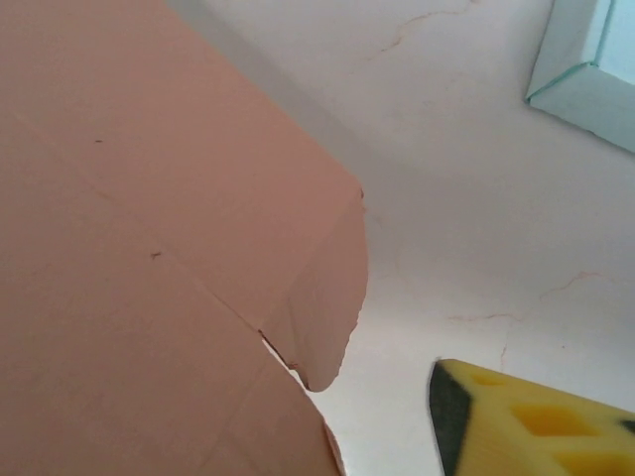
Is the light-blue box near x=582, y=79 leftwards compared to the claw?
No.
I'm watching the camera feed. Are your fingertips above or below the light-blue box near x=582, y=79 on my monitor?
Below.
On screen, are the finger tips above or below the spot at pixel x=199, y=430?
Above.
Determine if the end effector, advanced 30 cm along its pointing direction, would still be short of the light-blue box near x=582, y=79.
No.
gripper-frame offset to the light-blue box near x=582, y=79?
Right by 12.3 cm, up by 5.7 cm and forward by 12.8 cm.
